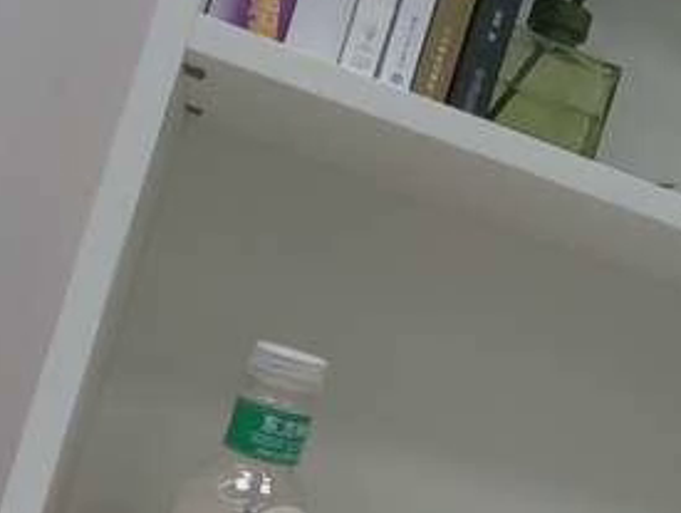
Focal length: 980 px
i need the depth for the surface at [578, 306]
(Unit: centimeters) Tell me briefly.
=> Maybe 75.5 centimetres.
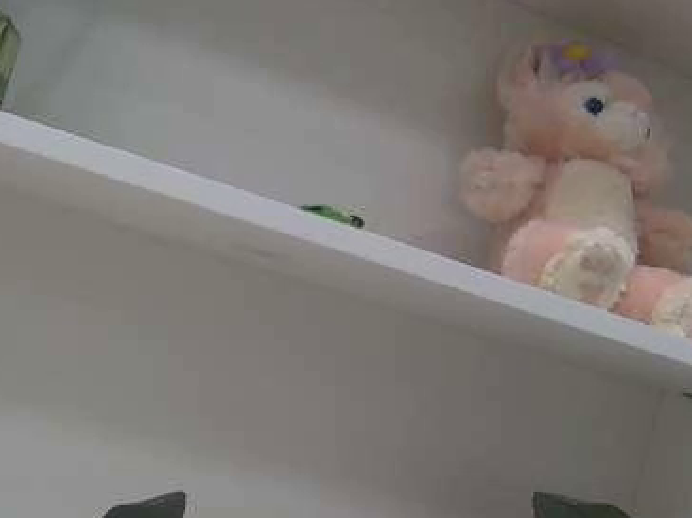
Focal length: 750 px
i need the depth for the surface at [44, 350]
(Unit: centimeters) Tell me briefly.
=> Maybe 65.3 centimetres.
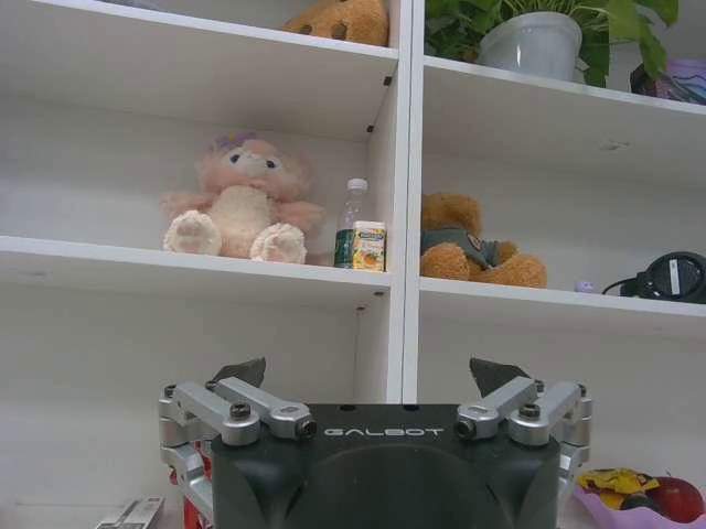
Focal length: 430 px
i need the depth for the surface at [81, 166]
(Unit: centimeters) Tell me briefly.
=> Maybe 76.8 centimetres.
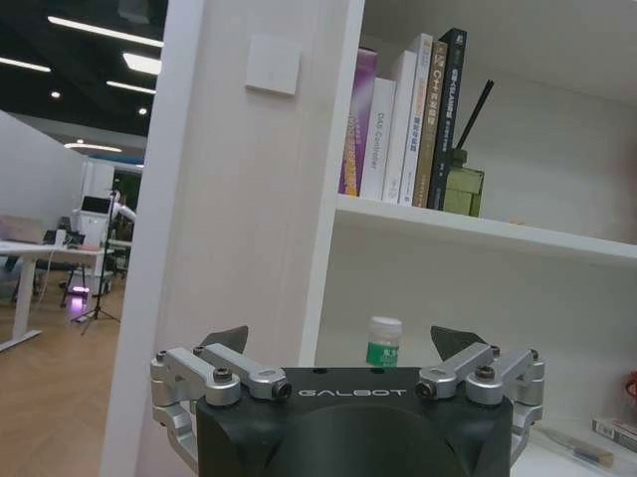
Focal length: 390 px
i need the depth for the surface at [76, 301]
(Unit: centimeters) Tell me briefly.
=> Maybe 444.5 centimetres.
